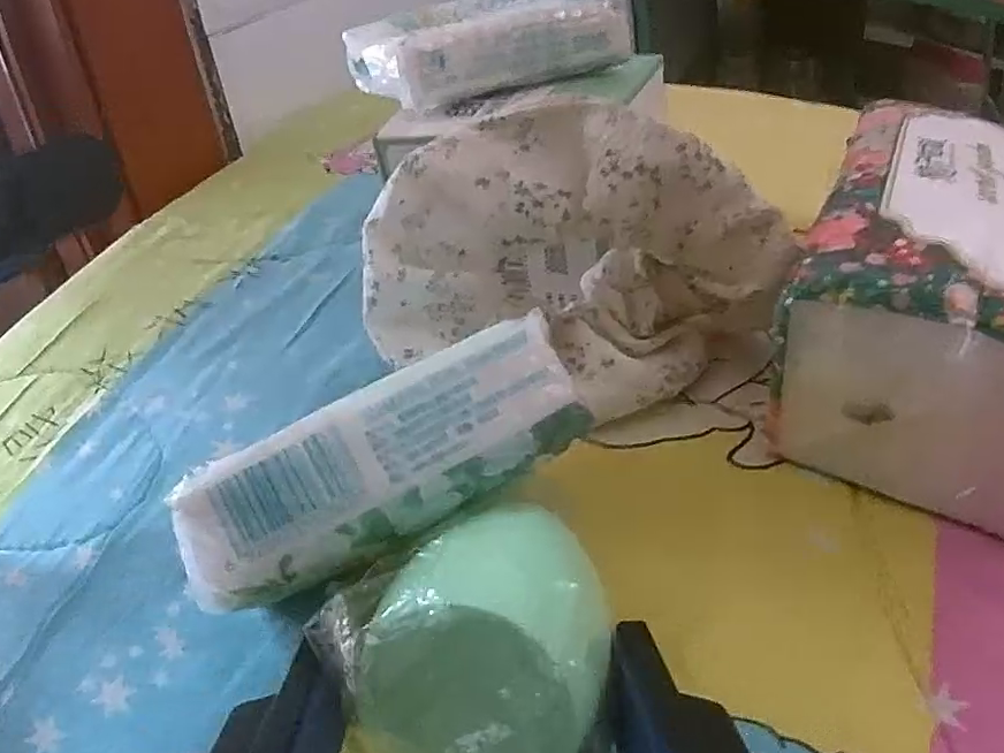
> Please, the length of the white tissue packet? No need to be exact. Don't use digits.
eight centimetres
> How wide do my fingers need to spread to hold the white tissue packet? No need to be exact. Don't use digits.
three centimetres
> Depth estimate for the floral tissue pack, please. No need to be exact. Don't use digits.
eleven centimetres
> Which of these is closer to the viewer: the white tissue packet or the green roll?
the green roll
